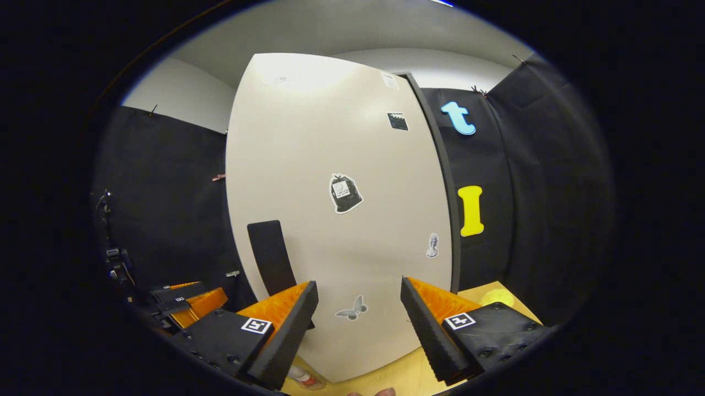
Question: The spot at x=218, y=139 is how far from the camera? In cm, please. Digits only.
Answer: 86.9

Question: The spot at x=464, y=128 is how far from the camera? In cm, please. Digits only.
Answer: 81.7

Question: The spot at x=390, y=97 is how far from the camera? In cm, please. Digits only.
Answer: 28.4

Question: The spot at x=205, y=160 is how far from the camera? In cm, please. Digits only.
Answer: 81.5

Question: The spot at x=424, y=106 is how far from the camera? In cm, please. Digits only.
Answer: 32.2

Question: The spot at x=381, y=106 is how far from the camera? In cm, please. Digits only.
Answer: 26.9

